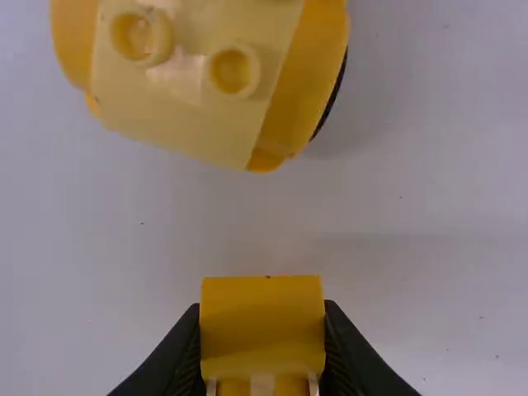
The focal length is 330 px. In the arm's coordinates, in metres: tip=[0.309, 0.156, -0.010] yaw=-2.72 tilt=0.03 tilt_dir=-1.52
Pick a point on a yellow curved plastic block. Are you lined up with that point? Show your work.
Yellow curved plastic block: pixel (262, 322)
Spot straight below the gripper: (267, 320)
Error right in the image ≈ -0.001 m
Error up in the image ≈ 0.009 m
Image right, in the arm's axes = (cos(yaw), sin(yaw)) = (cos(-2.72), sin(-2.72)) = (-0.912, -0.409)
Image up, in the arm's axes = (-sin(yaw), cos(yaw)) = (0.409, -0.912)
Move = error right · image right + error up · image up = -0.001 · (-0.912, -0.409) + 0.009 · (0.409, -0.912) = (0.005, -0.008) m
Target = tip + move = (0.309, 0.156) + (0.005, -0.008) = (0.314, 0.148) m
Length of the move = √(0.005² + (-0.008)²) = 0.009 m
Lined up (within 0.02 m)? 0.009 < 0.02, so yes
